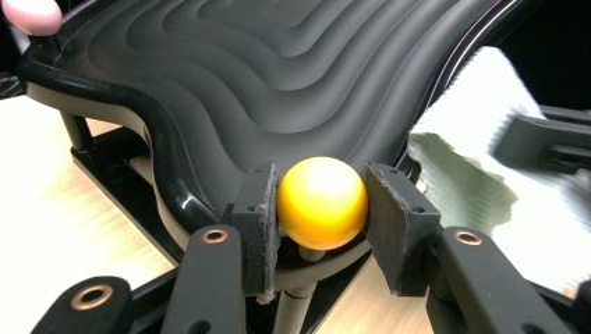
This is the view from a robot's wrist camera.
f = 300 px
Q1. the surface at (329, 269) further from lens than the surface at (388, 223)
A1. yes

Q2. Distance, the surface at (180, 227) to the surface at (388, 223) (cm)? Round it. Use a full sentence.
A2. The direct distance between the surface at (180, 227) and the surface at (388, 223) works out to 7 centimeters.

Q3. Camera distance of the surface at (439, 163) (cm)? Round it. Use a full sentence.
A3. The distance from the camera to the surface at (439, 163) is 15 centimeters.

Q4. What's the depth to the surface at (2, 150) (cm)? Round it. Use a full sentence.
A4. From where the picture was taken, the surface at (2, 150) is about 28 centimeters away.

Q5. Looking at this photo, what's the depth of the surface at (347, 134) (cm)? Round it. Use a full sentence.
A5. In camera coordinates, the surface at (347, 134) has a depth of 16 centimeters.

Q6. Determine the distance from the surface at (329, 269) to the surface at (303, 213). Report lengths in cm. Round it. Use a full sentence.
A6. The 3D distance between the surface at (329, 269) and the surface at (303, 213) comes to 4 centimeters.

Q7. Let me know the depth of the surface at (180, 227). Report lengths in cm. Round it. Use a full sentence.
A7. The image puts the surface at (180, 227) at a depth of 10 centimeters.

